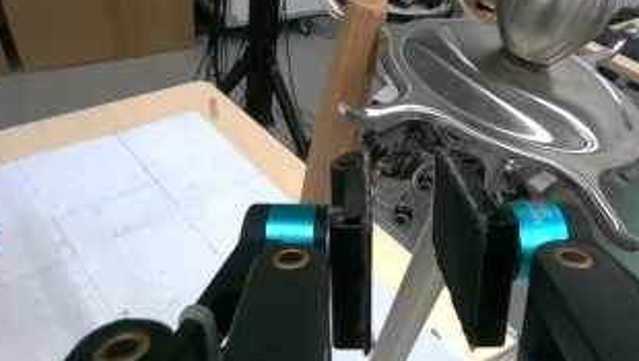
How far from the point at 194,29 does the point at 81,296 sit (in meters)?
2.099

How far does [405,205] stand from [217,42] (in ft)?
2.814

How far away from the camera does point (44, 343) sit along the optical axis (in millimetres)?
455

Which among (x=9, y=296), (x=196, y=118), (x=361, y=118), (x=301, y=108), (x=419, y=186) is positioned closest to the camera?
(x=361, y=118)

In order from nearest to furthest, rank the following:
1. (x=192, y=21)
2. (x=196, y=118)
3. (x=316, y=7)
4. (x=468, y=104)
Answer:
(x=468, y=104) → (x=196, y=118) → (x=192, y=21) → (x=316, y=7)

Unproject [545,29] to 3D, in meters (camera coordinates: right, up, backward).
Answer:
(0.063, 0.042, -0.119)

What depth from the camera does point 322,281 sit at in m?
0.064

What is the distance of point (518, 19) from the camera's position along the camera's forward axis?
0.121m

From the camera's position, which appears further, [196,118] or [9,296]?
[196,118]

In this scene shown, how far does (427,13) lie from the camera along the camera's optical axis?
111.60 inches

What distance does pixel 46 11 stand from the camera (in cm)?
181.5

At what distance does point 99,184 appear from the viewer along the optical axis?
62.2 cm

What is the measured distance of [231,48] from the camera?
226.9 cm

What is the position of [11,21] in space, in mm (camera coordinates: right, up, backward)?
(-1158, 601, -1770)

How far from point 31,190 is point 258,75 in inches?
45.63

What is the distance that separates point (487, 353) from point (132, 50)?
207.8 cm

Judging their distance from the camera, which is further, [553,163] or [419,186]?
[419,186]

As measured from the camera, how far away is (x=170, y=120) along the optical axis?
2.453ft

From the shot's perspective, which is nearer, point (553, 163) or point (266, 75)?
point (553, 163)

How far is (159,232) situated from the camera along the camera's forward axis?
0.573m

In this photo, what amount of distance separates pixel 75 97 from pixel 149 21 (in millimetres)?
503

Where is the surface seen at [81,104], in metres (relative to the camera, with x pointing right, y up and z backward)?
(-0.915, 0.297, -1.800)

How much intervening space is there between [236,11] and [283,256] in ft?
7.660
